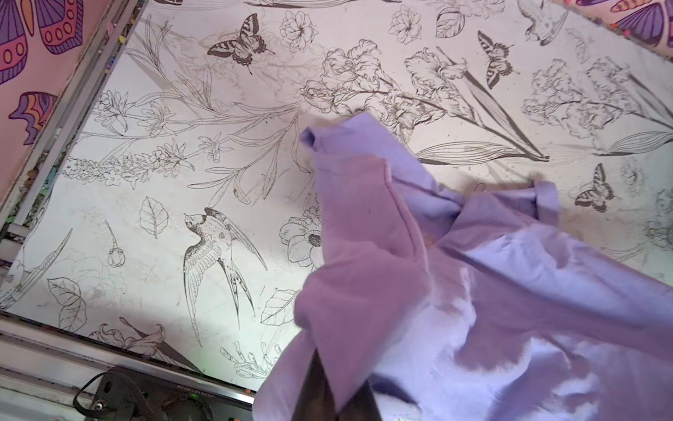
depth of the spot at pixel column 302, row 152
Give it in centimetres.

43.7

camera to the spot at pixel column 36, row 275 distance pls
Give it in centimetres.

36.9

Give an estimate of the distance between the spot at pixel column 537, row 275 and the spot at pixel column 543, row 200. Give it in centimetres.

15.1

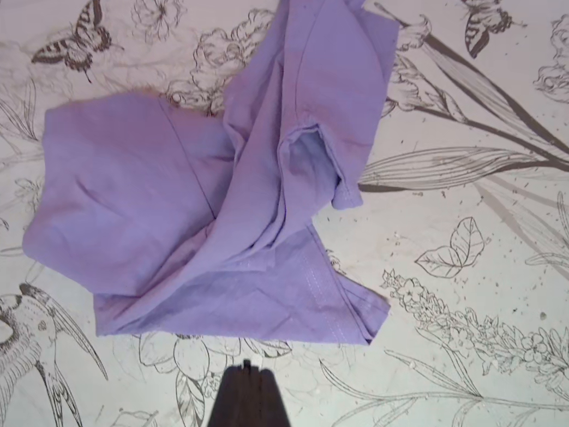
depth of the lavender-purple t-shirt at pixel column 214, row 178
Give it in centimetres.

29.9

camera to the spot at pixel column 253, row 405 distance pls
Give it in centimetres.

8.3

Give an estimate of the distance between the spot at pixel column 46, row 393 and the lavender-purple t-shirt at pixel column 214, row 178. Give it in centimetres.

21.9

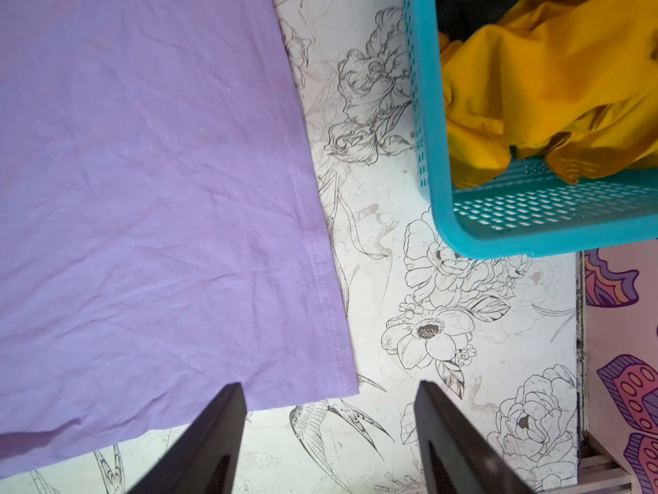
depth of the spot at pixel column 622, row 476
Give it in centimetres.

33.1

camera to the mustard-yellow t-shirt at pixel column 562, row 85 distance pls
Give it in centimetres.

17.0

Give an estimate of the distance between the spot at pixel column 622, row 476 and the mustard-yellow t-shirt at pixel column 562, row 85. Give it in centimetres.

43.3

